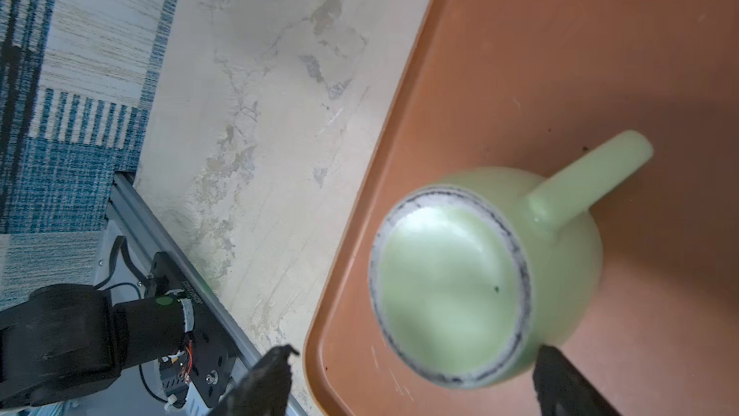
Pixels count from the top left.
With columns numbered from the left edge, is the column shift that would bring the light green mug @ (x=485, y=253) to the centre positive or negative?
negative
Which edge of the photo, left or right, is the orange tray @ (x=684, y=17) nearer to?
right
